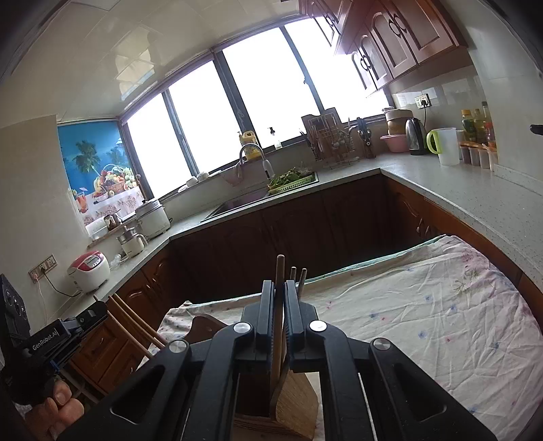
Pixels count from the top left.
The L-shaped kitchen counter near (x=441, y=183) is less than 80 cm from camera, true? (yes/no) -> yes
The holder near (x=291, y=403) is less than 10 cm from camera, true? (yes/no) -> no
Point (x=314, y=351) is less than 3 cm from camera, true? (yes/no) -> no
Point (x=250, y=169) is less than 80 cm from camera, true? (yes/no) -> no
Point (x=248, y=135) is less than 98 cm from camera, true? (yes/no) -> no
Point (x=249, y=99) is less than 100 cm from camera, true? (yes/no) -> no
